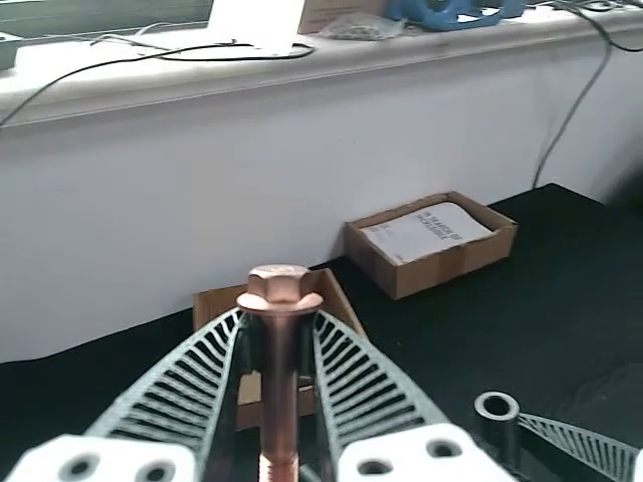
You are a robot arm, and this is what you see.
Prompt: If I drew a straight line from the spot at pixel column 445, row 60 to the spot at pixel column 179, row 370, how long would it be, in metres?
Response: 0.562

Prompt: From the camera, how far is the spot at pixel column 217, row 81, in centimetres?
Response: 41.1

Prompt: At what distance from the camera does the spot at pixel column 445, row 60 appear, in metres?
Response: 0.566

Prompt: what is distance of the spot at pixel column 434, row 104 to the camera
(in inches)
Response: 23.2

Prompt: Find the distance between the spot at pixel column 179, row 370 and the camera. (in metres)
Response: 0.098

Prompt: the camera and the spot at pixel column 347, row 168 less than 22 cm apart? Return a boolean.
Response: False

